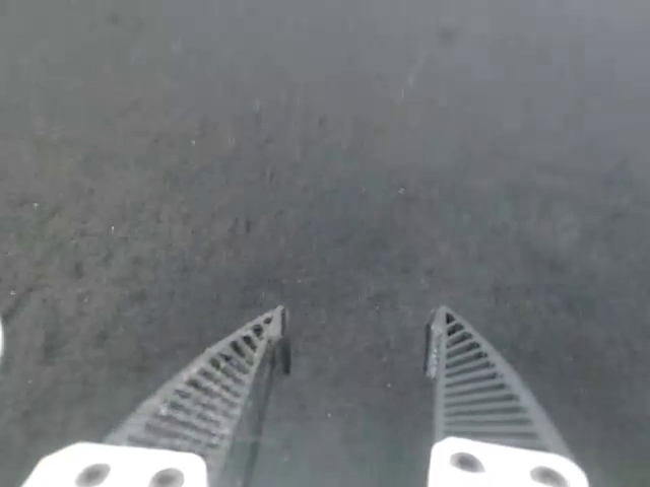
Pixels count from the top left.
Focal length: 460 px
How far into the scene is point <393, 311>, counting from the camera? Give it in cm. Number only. 20
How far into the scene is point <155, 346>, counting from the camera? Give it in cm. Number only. 20
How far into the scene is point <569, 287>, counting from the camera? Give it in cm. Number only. 21
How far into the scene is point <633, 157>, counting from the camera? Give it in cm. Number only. 24
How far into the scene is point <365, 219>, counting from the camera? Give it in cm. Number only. 23
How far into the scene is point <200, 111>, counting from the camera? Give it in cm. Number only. 27
